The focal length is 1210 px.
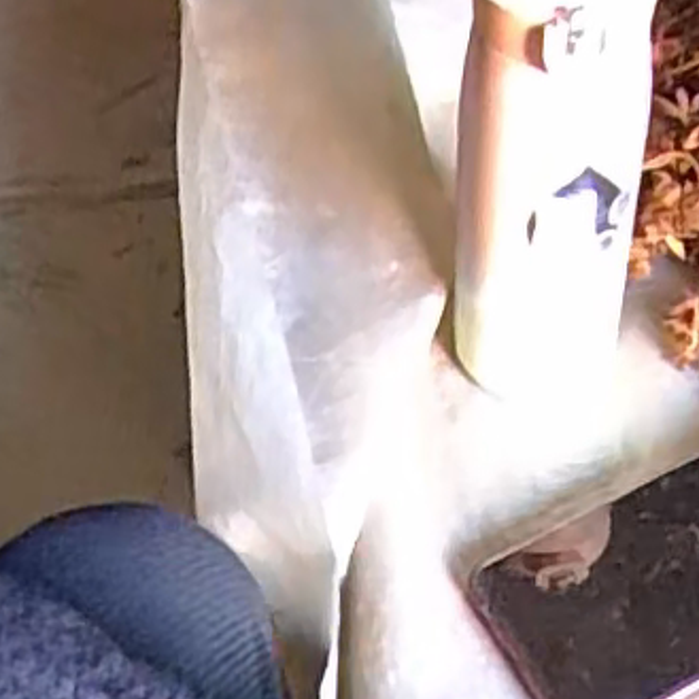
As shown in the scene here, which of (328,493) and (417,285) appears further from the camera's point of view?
(417,285)

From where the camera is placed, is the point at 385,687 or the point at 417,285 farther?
the point at 417,285

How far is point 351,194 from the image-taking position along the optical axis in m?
0.53

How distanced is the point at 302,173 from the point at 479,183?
122 mm

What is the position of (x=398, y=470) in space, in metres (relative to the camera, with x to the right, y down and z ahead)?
(0.019, 0.046, 0.458)

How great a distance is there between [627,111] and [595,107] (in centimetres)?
1.6

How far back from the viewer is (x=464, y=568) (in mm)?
437

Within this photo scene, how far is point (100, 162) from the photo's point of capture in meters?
1.37

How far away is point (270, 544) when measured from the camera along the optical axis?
41.6cm

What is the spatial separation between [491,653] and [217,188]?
0.20 meters

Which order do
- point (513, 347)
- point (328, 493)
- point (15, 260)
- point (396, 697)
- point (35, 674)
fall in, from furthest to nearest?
point (15, 260)
point (513, 347)
point (328, 493)
point (396, 697)
point (35, 674)

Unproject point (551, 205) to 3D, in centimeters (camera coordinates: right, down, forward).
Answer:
(7.2, -5.2, 42.8)

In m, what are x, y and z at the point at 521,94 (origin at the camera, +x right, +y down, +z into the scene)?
(0.057, -0.085, 0.398)

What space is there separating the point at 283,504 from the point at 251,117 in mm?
229

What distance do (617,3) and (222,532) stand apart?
0.22m

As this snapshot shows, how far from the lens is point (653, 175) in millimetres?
551

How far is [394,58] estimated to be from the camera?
52.4 cm

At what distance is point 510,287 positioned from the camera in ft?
1.52

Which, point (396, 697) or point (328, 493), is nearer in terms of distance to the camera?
point (396, 697)

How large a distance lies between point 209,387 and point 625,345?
7.36 inches

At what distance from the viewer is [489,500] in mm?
464

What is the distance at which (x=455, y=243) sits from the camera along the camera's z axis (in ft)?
1.59

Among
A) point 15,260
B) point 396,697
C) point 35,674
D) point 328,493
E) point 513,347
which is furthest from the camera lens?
point 15,260
